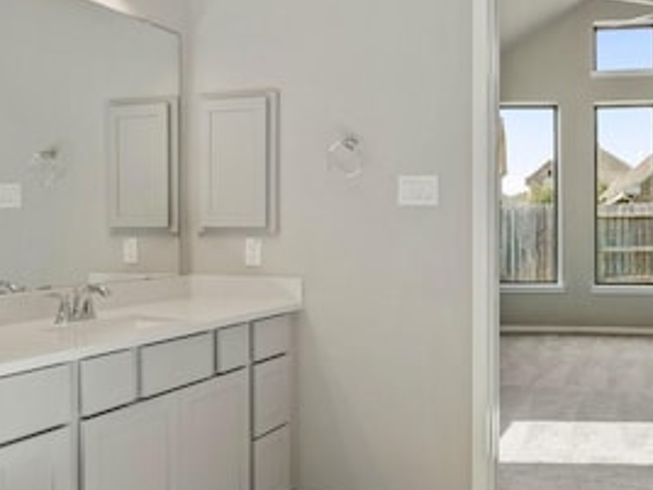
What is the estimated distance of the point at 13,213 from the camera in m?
2.54

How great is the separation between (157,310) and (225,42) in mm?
1235

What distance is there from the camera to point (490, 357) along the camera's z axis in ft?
8.84

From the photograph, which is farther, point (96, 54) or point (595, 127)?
point (595, 127)

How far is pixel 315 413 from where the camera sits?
3.02 m

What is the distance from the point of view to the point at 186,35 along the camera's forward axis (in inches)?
128

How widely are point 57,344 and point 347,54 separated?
1593 mm

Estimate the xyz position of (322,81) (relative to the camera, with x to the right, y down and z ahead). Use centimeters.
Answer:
(0, -70, 296)

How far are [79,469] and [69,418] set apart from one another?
0.15 m

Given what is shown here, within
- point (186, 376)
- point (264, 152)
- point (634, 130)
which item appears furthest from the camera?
point (634, 130)

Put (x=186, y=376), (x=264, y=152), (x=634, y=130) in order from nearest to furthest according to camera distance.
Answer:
1. (x=186, y=376)
2. (x=264, y=152)
3. (x=634, y=130)

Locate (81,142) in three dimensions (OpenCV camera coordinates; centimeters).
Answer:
(-90, -39, 279)

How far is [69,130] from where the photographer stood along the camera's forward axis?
2.73 meters

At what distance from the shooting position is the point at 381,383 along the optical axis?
289cm

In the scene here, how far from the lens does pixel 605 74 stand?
22.9ft

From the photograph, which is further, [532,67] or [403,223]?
[532,67]

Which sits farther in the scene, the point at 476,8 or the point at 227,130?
the point at 227,130

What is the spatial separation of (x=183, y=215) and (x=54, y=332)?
106 centimetres

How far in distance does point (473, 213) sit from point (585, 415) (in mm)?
2258

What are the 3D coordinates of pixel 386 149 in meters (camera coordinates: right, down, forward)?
(0.26, -0.40, 2.84)

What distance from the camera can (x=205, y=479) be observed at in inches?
99.3

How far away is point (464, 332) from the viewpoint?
2.72 metres

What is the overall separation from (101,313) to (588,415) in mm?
3008
